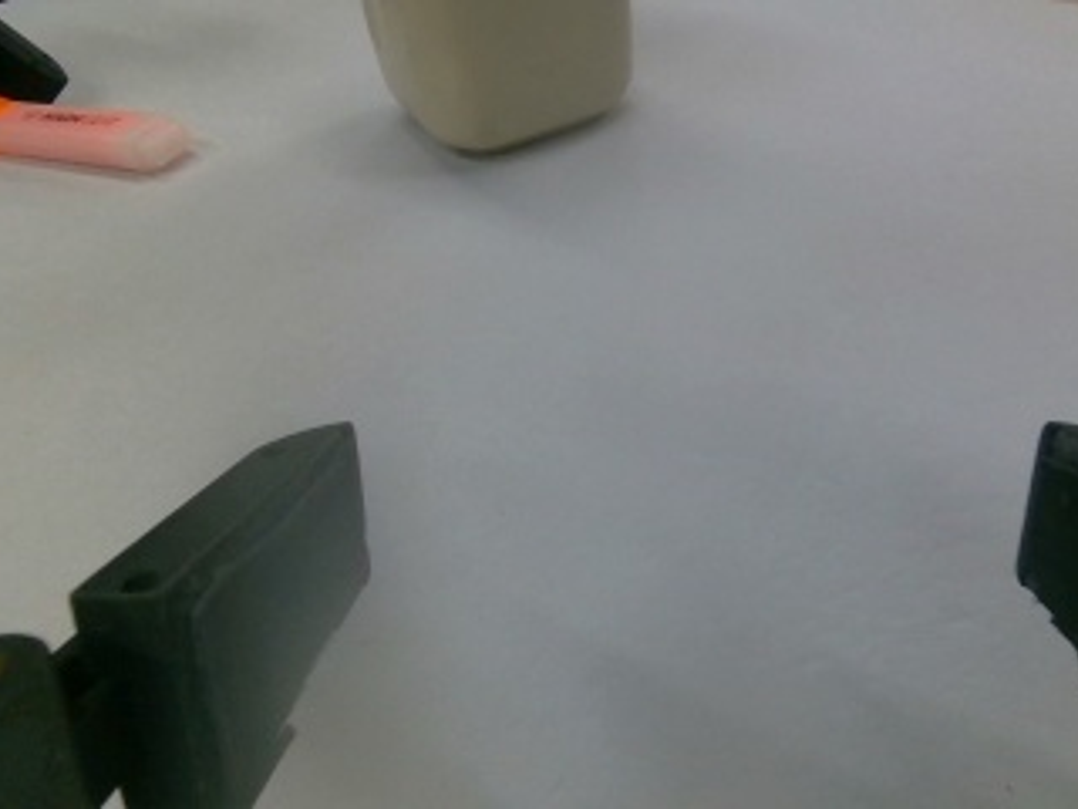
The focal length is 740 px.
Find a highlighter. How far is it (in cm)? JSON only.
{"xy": [112, 139], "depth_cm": 26.7}
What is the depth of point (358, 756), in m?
0.122
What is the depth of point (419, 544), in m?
0.150
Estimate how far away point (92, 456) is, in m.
0.173
